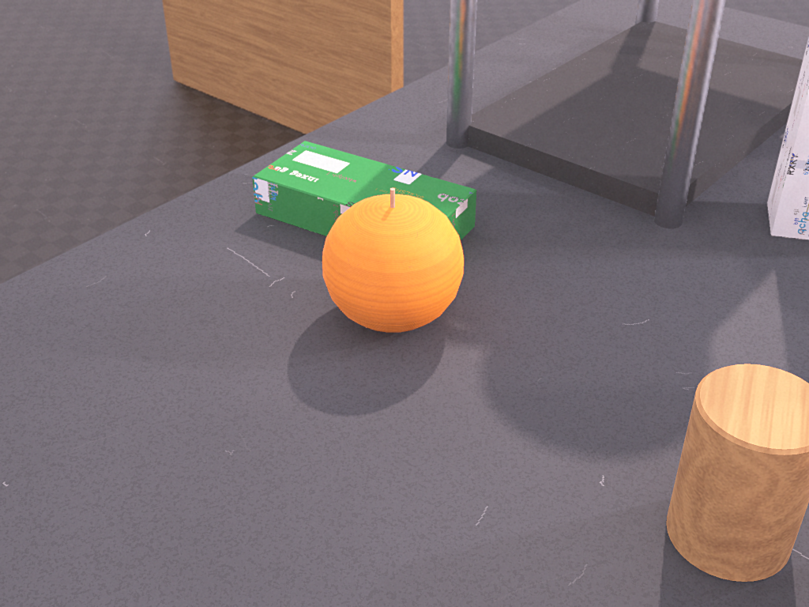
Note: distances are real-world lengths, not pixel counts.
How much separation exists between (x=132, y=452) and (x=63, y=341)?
0.099 meters

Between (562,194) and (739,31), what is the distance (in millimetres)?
352

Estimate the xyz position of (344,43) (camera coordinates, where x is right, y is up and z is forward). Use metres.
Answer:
(-0.133, 0.571, 2.189)

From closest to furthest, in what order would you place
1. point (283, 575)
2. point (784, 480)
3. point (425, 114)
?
point (784, 480)
point (283, 575)
point (425, 114)

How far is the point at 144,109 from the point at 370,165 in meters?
2.050

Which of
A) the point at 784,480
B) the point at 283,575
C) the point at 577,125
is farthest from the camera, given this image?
the point at 577,125

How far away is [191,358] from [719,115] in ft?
1.383

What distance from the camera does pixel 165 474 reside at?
0.448 metres

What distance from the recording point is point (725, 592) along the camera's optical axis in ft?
1.302

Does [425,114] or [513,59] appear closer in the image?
[425,114]

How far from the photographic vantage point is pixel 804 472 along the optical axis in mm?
366

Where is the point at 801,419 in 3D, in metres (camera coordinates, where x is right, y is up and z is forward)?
(0.148, -0.043, 0.371)

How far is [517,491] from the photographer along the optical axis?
441 millimetres

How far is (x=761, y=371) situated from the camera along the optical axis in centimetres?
39.3

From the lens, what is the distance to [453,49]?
26.16 inches

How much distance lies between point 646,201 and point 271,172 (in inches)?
9.33

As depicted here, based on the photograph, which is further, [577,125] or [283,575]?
[577,125]

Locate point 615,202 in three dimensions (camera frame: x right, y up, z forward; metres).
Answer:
(0.137, 0.065, 0.645)

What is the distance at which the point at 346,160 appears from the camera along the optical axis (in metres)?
0.632

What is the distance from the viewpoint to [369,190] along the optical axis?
1.975 feet

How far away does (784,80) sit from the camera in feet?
2.502

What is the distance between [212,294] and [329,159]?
0.128 metres

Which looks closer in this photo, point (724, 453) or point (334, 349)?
point (724, 453)
